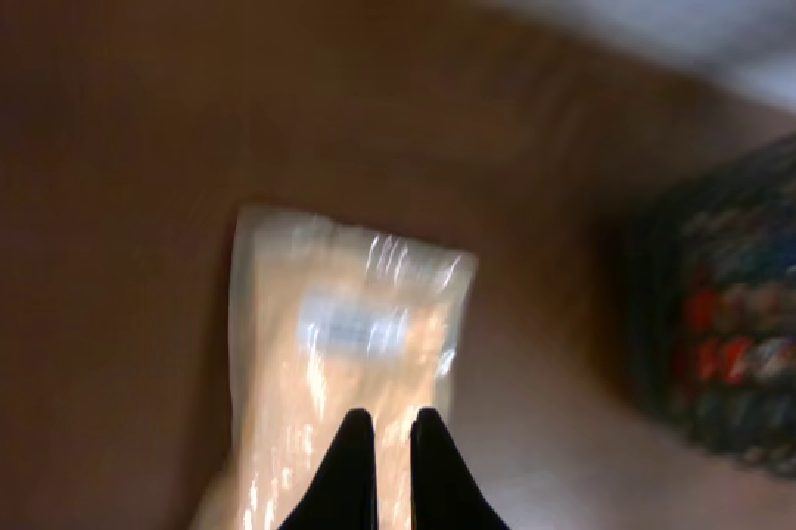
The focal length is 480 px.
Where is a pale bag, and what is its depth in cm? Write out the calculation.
Position in the image: (344, 339)
Edges: (229, 368), (449, 401)
Size in the image = sqrt((449 - 229)^2 + (401 - 368)^2) = 222 px
True size: about 14.4 cm
Depth = focal length * true size / size in the image = 480 * 14.4 / 222 = 31.1 cm
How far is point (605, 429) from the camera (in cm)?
38.8
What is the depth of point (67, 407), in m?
0.229
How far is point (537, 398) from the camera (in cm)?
36.0
